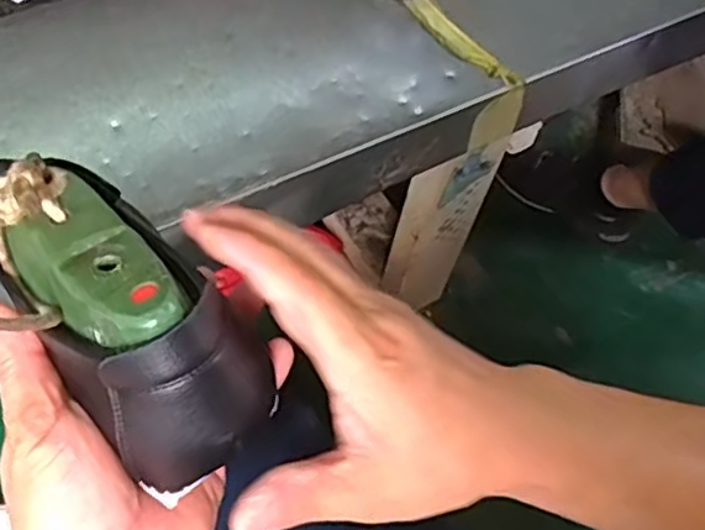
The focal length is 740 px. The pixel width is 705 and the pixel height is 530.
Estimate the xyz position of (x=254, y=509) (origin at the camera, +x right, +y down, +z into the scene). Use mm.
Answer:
(-34, 85, 259)

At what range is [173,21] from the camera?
0.520 m

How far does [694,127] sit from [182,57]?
110.8 centimetres

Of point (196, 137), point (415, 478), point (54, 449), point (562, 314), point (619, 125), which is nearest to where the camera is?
point (54, 449)

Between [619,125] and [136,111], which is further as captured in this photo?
[619,125]

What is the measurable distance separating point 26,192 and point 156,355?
70mm

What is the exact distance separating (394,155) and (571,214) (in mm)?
885

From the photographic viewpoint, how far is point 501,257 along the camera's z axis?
1.283 m

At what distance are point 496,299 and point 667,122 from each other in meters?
0.447

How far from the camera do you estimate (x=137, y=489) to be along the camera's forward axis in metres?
0.275

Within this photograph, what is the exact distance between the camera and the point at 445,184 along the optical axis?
86.9 cm

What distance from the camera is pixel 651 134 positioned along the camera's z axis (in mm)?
1329

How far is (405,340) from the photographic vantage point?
0.286 meters

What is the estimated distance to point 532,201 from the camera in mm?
1333

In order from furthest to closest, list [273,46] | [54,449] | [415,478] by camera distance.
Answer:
1. [273,46]
2. [415,478]
3. [54,449]

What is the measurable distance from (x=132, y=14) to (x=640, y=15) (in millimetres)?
390

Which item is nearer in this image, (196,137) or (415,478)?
(415,478)

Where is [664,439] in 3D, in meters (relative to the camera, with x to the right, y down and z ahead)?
(0.133, 0.074, 0.331)

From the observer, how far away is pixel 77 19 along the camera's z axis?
0.512 metres

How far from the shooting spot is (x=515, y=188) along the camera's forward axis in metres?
1.345

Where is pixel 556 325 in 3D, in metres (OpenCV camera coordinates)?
(0.328, 0.097, 1.231)

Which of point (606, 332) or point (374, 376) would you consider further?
point (606, 332)

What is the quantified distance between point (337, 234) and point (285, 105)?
69.8 cm
